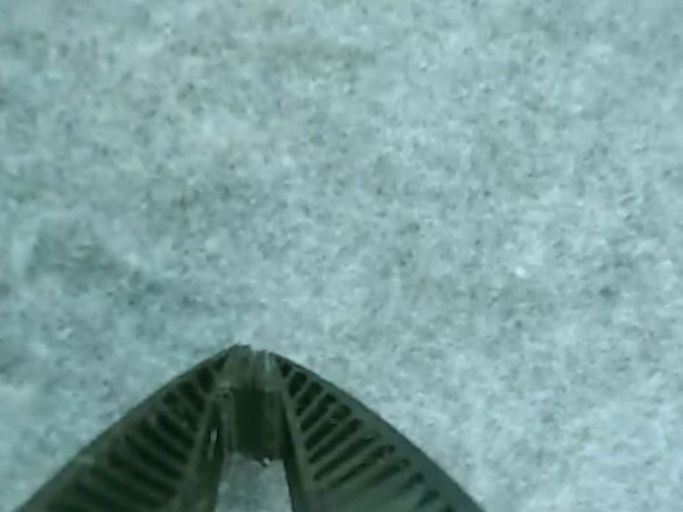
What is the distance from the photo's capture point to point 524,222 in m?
0.137

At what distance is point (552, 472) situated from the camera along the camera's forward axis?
0.137m

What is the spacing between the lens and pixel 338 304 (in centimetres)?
12.9

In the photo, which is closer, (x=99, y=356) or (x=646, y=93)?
(x=99, y=356)

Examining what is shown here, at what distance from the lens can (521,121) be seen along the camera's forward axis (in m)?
0.137

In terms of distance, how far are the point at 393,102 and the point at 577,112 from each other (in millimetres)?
39

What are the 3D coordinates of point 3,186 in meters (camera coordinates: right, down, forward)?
(-0.062, -0.013, 0.118)

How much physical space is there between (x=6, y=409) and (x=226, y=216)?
2.07 inches

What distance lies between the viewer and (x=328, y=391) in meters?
0.108

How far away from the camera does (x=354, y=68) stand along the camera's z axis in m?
0.131

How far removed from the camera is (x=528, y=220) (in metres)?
0.137

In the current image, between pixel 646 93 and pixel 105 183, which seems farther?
pixel 646 93

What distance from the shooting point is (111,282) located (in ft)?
0.399

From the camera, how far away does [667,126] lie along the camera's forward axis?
0.468ft

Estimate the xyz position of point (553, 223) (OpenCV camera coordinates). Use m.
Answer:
(0.043, -0.007, 0.138)

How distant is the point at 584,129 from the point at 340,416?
0.261 ft

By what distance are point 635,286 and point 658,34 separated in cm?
5.3

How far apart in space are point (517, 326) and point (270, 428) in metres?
0.055

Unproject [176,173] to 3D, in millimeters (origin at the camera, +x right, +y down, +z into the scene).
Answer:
(-31, -16, 124)
